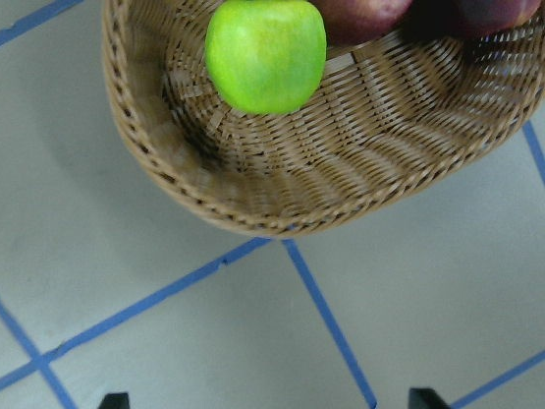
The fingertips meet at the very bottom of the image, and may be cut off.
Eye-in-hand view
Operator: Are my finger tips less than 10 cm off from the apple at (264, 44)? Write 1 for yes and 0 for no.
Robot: 0
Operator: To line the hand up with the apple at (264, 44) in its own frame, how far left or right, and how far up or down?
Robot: 0.5 cm to the right and 15.2 cm up
